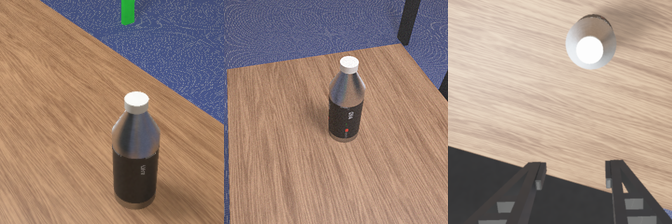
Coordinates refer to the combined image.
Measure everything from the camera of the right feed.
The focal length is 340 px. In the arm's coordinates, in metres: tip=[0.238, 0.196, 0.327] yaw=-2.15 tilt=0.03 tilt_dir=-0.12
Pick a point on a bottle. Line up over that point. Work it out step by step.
Bottle: at (590, 44)
Where the gripper would land: (592, 58)
Offset right in the image ≈ 0.000 m
Offset up in the image ≈ 0.015 m
Image right, in the arm's axes = (cos(yaw), sin(yaw)) = (cos(-2.15), sin(-2.15)) = (-0.547, -0.837)
Image up, in the arm's axes = (-sin(yaw), cos(yaw)) = (0.837, -0.547)
Move = offset right × image right + offset up × image up = 0.000 × (-0.547, -0.837) + 0.015 × (0.837, -0.547) = (0.013, -0.008) m
New position = tip + move = (0.238, 0.196) + (0.013, -0.008) = (0.251, 0.188) m
Distance to move = √(0.013² + (-0.008)²) = 0.015 m
Lined up to begin with (within 0.02 m)? 0.015 < 0.02, so yes
